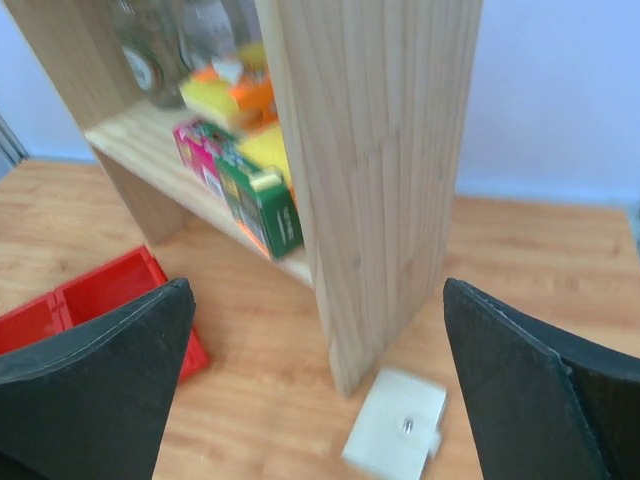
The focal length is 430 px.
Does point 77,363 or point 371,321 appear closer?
point 77,363

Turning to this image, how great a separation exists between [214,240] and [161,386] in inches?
22.13

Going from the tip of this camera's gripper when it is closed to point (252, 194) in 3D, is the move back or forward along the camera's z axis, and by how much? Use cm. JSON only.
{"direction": "forward", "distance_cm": 14.7}

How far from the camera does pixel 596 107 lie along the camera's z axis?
1.804 ft

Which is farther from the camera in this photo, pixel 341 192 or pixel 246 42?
pixel 246 42

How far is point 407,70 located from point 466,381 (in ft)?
0.69

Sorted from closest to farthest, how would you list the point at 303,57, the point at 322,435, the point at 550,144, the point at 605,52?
the point at 303,57 → the point at 322,435 → the point at 605,52 → the point at 550,144

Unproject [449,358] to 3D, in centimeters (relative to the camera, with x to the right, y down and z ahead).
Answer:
(14.9, 13.7, 49.4)

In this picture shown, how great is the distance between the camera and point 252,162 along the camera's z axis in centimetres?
31.5

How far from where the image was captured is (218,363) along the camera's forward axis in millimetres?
522

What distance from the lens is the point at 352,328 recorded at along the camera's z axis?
39.1 cm

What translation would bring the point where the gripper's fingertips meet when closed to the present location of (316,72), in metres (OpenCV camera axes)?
(0.004, -0.100, 0.061)

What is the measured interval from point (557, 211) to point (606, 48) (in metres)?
0.23

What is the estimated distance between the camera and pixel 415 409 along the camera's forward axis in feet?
1.46

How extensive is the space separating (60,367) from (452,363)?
0.47 metres

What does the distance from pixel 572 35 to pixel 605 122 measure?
0.13m

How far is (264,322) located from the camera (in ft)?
1.82

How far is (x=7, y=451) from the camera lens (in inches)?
2.44

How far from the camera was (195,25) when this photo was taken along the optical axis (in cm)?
40.4

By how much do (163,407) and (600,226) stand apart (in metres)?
0.65

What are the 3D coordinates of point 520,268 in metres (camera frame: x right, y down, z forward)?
(0.266, 0.038, 0.567)

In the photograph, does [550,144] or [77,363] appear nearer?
[77,363]

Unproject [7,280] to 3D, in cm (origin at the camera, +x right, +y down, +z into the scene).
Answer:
(-48.2, 6.3, 65.6)

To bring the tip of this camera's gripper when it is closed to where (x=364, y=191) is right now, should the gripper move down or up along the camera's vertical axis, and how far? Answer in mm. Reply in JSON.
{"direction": "up", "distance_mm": 51}

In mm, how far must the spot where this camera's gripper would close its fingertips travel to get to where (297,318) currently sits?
413

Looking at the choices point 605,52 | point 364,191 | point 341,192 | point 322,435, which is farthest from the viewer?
point 605,52

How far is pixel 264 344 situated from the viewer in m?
0.53
